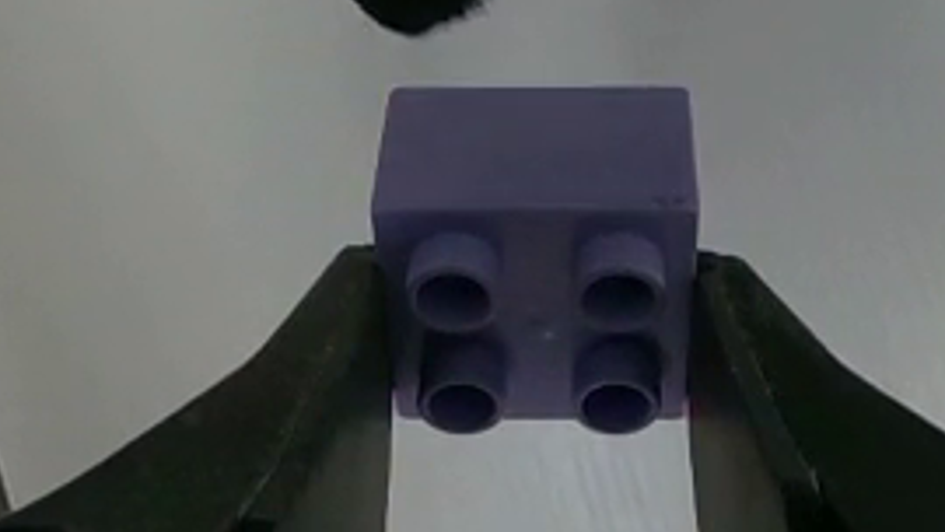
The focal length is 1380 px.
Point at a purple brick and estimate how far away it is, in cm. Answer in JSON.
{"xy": [533, 204], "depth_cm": 12.9}
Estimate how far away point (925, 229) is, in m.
0.306
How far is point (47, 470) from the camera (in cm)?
38.6
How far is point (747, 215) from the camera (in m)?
0.318
